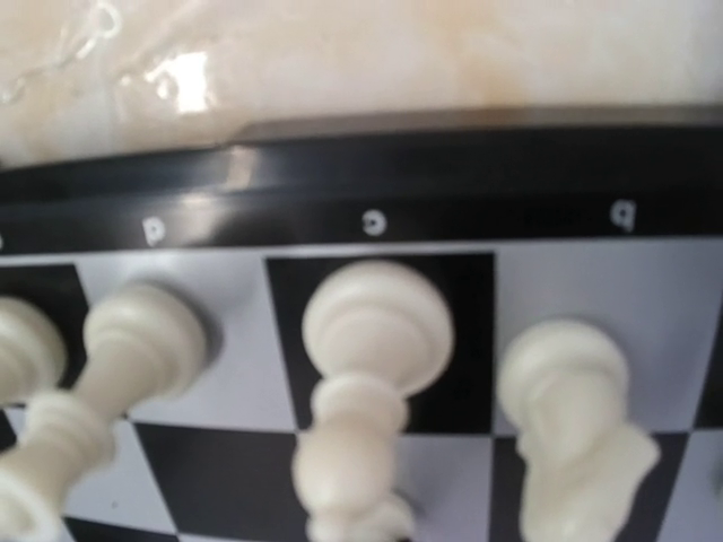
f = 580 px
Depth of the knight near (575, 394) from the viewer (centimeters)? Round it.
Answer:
7 cm
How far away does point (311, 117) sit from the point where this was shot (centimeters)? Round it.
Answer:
9 cm
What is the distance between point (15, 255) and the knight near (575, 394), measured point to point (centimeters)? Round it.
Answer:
9 cm
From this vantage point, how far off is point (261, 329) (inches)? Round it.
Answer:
3 in
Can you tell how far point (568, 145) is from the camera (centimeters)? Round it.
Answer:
7 cm
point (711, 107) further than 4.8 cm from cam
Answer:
Yes
